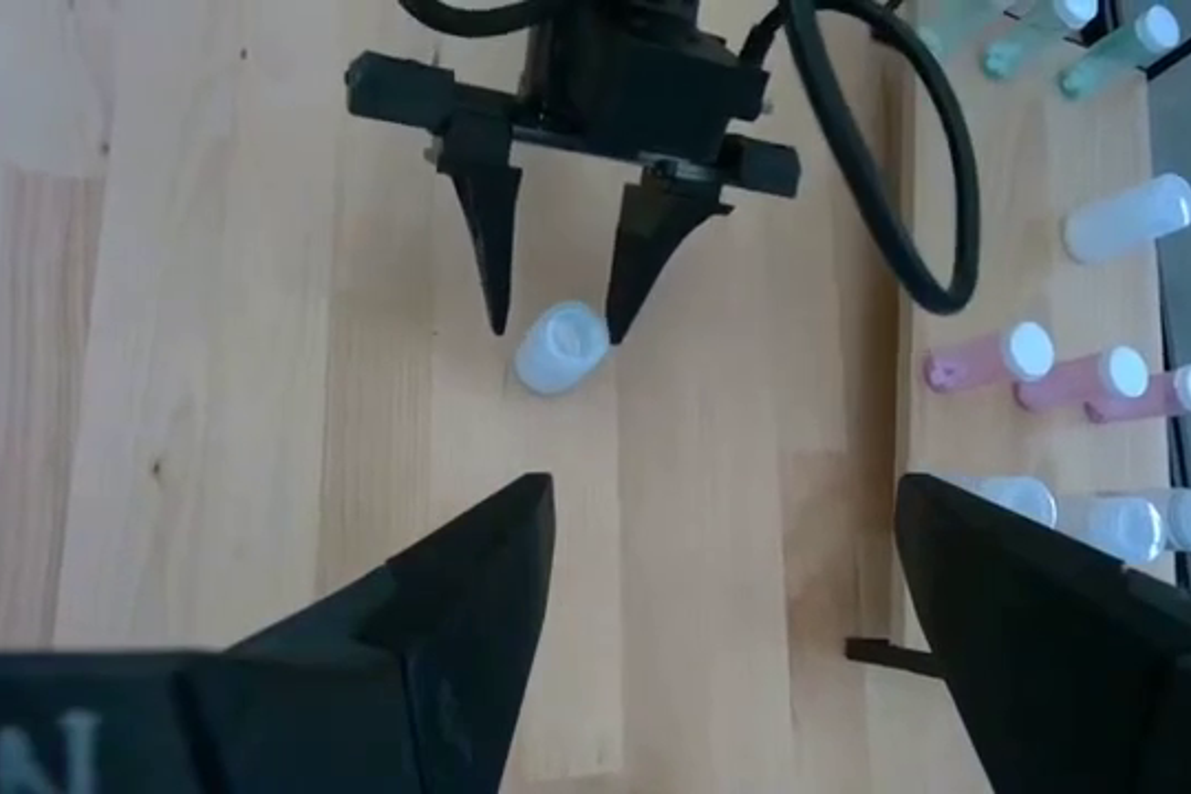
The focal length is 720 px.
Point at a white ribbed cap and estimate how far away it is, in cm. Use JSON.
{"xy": [1121, 362], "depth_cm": 35.4}
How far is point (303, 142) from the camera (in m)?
0.345
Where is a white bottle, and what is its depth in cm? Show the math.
Position in the image: (1136, 217)
Edge pixels: (1119, 193), (1140, 245)
Apparent size = sqrt((1140 - 1119)^2 + (245 - 193)^2) = 56 px
Actual size: about 3.2 cm
Depth = focal length * actual size / apparent size = 720 * 3.2 / 56 = 41.1 cm
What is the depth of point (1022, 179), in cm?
44.1
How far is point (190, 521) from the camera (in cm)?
30.3
